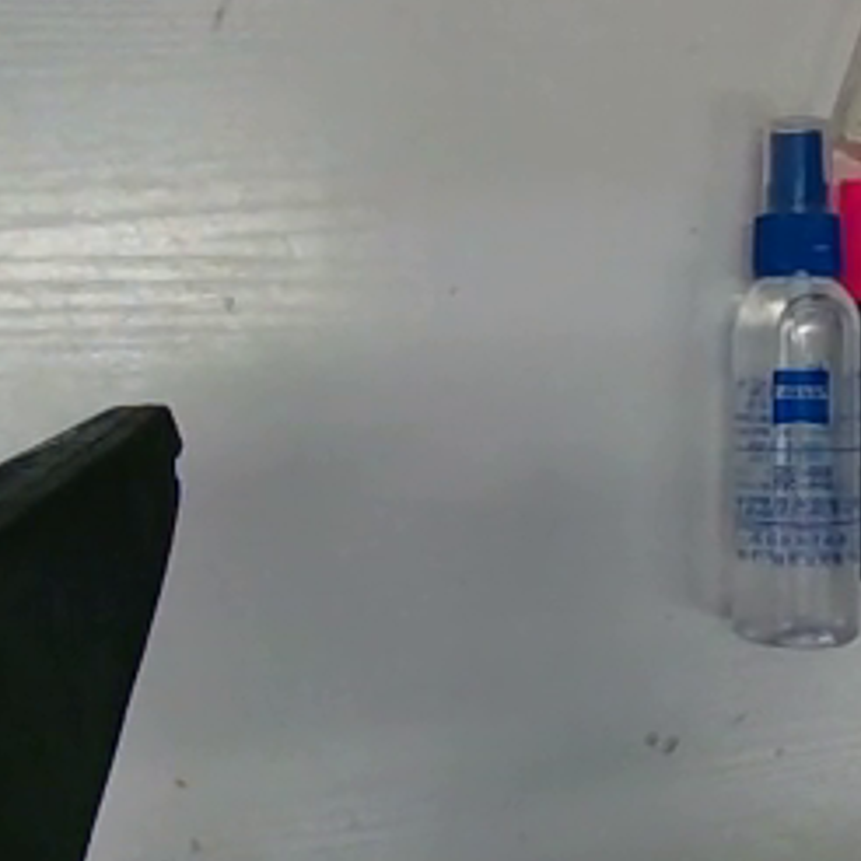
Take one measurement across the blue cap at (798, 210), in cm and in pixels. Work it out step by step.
Actual size ≈ 3.8 cm
Endpoints: (798, 120), (798, 271)
Apparent size = 271 − 120 = 151 px
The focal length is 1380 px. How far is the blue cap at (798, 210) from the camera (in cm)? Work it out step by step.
Depth = focal length × actual size ÷ apparent size = 1380 × 3.8 ÷ 151 = 34.7 cm
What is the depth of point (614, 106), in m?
0.35
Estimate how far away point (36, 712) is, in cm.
11.4
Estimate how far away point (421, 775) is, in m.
0.33
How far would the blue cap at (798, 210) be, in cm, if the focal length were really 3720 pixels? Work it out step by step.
Depth = focal length × actual size ÷ apparent size = 3720 × 3.8 ÷ 151 = 93.6 cm
